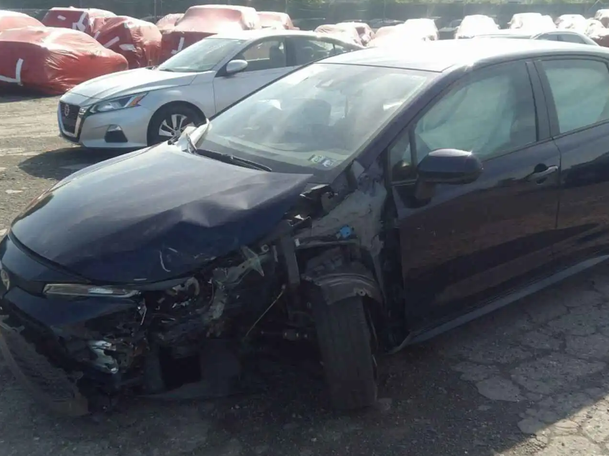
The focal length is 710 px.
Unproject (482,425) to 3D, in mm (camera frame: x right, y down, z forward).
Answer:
(836, 927, 3317)

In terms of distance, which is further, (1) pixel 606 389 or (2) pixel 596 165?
(2) pixel 596 165

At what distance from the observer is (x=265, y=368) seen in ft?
11.5

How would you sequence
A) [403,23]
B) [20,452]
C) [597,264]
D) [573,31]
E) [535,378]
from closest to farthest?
[20,452] < [535,378] < [597,264] < [573,31] < [403,23]

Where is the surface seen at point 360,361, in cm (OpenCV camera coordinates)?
(25, 61, 321)

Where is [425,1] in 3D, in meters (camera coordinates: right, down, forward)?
(9.45, -17.77, 55.85)

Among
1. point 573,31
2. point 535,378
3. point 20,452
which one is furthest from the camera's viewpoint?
point 573,31

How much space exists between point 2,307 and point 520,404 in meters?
2.50

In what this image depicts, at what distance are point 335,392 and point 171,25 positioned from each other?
21.0 metres

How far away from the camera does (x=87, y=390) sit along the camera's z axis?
3.10m

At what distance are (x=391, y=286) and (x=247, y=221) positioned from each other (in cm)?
85

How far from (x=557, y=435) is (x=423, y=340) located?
797 millimetres

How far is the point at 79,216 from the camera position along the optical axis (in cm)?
337

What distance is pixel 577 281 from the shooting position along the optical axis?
5019 mm

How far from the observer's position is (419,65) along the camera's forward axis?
4.05 metres

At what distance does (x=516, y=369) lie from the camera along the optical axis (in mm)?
3818

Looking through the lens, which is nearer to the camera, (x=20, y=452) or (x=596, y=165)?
(x=20, y=452)

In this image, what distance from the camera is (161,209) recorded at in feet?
10.7

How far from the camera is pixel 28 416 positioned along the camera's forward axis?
11.1ft

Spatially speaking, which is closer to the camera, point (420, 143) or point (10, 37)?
point (420, 143)

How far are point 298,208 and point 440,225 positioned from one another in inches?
31.8

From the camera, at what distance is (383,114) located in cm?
370

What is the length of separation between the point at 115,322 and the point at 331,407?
1.11 meters
